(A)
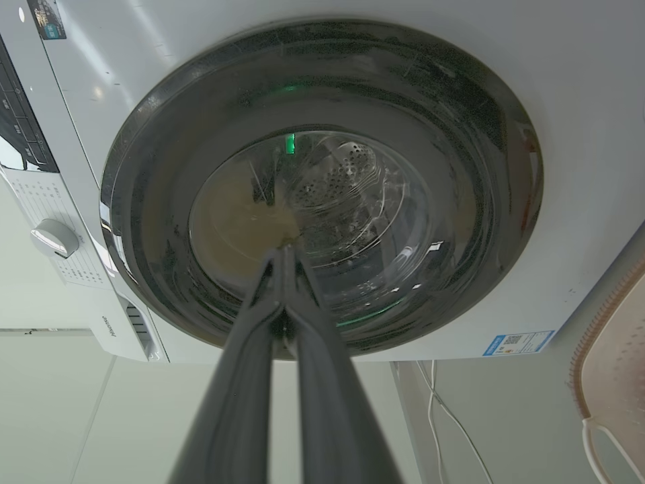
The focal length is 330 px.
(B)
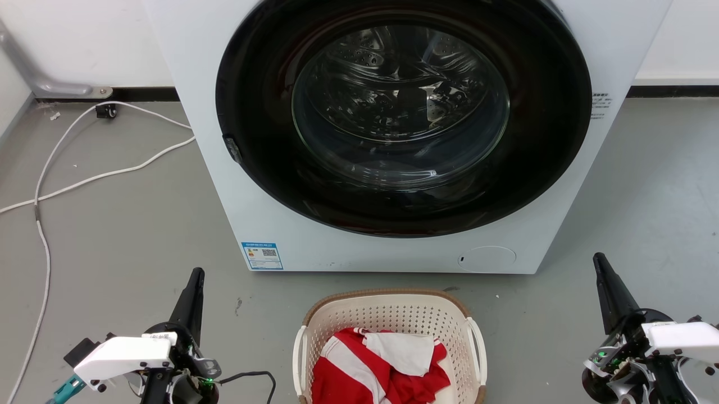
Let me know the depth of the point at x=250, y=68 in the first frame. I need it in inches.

10.8 inches

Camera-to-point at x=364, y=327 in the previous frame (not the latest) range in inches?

20.8 inches

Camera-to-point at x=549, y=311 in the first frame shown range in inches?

22.6 inches

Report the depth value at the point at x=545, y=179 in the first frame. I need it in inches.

16.4 inches

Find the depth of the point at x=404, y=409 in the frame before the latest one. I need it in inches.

55.0 inches

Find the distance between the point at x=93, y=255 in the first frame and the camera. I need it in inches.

17.0 inches

